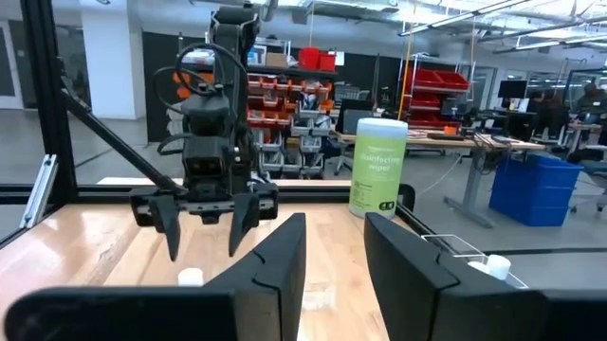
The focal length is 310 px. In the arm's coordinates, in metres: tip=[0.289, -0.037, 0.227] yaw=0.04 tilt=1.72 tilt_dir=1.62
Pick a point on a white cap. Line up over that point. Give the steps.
White cap: at (498, 263)
Where the gripper would land: below the image
Offset right in the image: about 0.222 m
Offset up in the image: about 0.222 m
Image right, in the arm's axes = (cos(yaw), sin(yaw)) = (cos(0.04), sin(0.04)) = (0.999, 0.040)
Image up, in the arm's axes = (-sin(yaw), cos(yaw)) = (-0.040, 0.999)
Move = offset right * image right + offset up * image up = 0.222 * (0.999, 0.040) + 0.222 * (-0.040, 0.999) = (0.213, 0.231) m
Goal = tip + move = (0.289, -0.037) + (0.213, 0.231) = (0.502, 0.194) m
Distance to move = sqrt(0.213^2 + 0.231^2) = 0.314 m
Lined up already (within 0.02 m)? 0.314 >= 0.02, so no
